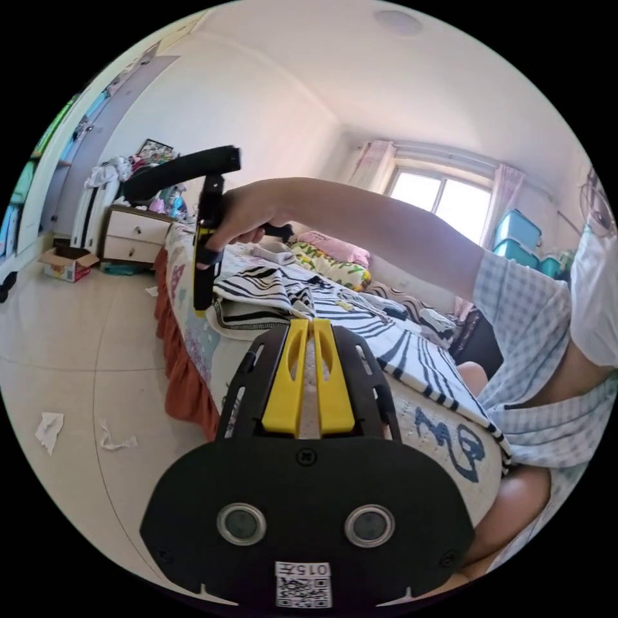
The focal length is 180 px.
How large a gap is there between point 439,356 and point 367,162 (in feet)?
9.464

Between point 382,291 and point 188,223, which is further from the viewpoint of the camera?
point 382,291

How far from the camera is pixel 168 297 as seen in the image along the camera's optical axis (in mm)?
564

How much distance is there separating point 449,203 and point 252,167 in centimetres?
249.3

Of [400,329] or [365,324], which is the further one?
[400,329]

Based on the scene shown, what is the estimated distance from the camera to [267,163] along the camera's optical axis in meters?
1.704

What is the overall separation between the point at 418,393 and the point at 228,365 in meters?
0.245

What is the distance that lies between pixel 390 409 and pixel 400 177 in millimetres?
3183

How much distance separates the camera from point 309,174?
213.4cm

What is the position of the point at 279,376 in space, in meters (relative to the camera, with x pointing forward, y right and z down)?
(0.080, -0.015, 0.029)

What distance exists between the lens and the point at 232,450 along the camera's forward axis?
45mm

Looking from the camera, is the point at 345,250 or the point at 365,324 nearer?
the point at 365,324

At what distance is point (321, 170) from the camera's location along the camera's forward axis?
2.222 m

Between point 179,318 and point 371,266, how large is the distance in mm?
2122

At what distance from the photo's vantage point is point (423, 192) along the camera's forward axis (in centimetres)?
187.5

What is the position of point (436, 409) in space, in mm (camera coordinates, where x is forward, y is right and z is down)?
(155, 138, 104)

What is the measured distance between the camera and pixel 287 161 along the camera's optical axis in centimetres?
183.9

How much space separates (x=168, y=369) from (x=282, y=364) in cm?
59.6

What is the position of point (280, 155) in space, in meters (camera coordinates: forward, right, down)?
(1.731, -0.401, -2.010)

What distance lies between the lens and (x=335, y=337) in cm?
10.3

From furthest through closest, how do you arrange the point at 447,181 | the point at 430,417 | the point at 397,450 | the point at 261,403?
the point at 447,181
the point at 430,417
the point at 261,403
the point at 397,450

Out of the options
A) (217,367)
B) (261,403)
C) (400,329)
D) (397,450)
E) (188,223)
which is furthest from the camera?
(188,223)

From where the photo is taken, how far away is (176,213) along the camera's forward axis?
111.8 centimetres
